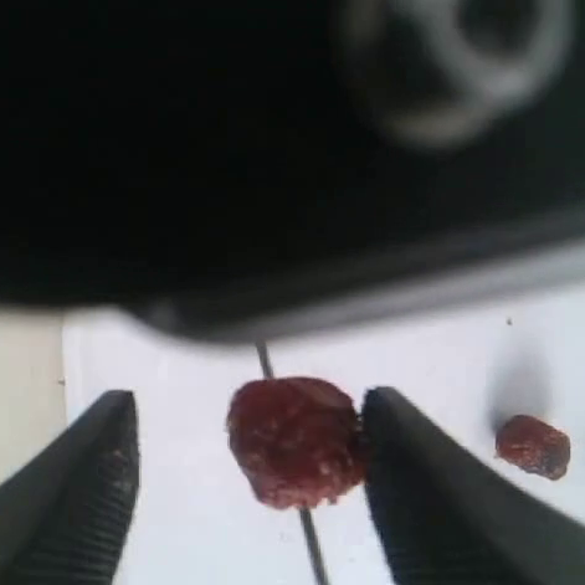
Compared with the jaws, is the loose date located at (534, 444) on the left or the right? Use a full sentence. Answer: With respect to the fingers, the loose date located at (534, 444) is located on the right.
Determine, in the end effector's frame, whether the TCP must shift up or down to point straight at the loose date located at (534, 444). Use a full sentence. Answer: In the gripper frame, pointing straight at the loose date located at (534, 444) requires the gripper to move down.
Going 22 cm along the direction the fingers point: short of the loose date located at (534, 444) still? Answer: no
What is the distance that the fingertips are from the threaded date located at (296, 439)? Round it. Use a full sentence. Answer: Measured from the fingertips, the threaded date located at (296, 439) is 1 cm away.
